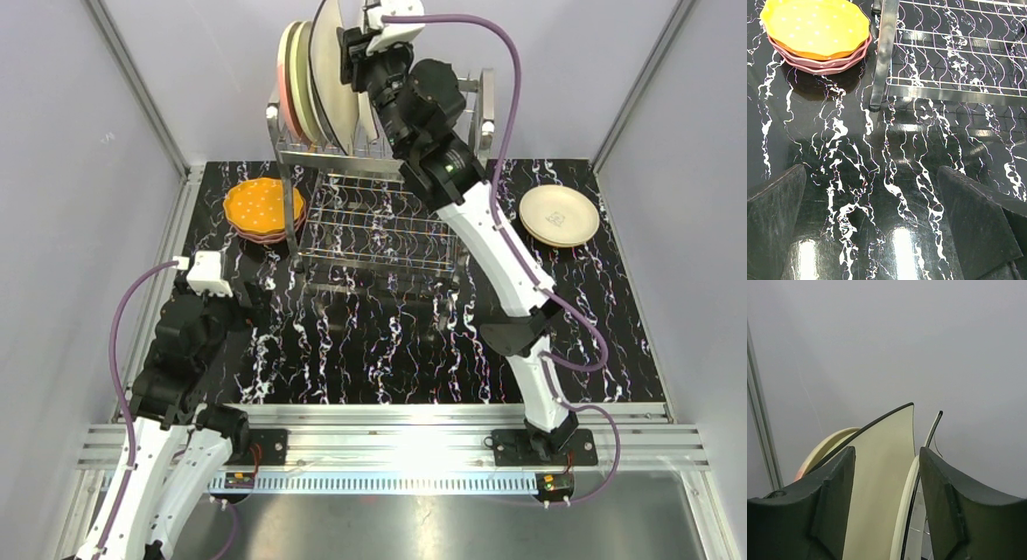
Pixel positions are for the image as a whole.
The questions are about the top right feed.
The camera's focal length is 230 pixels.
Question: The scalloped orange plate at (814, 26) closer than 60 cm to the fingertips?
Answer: yes

